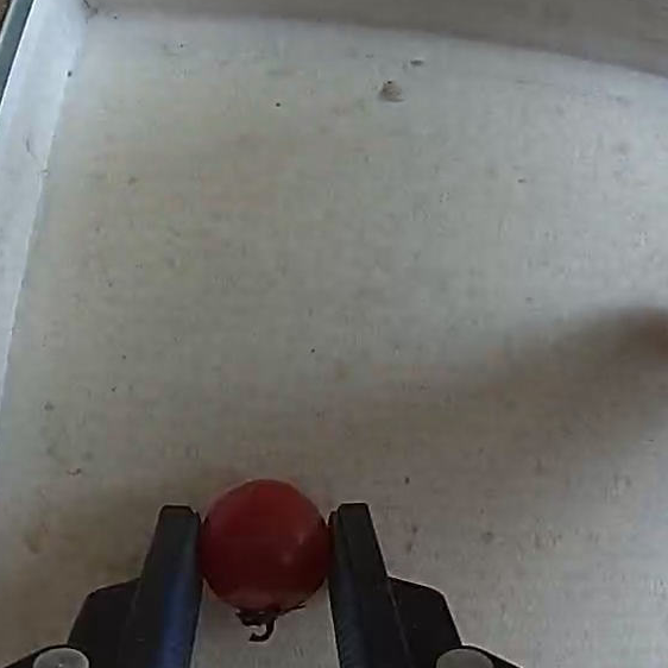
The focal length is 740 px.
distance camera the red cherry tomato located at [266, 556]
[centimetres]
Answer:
Looks like 11.0 centimetres.
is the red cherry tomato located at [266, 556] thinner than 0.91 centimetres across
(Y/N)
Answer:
N
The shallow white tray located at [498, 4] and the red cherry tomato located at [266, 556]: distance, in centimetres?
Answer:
approx 12.3 centimetres
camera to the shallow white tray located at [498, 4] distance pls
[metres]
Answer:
The camera is 0.144 metres from the shallow white tray located at [498, 4].
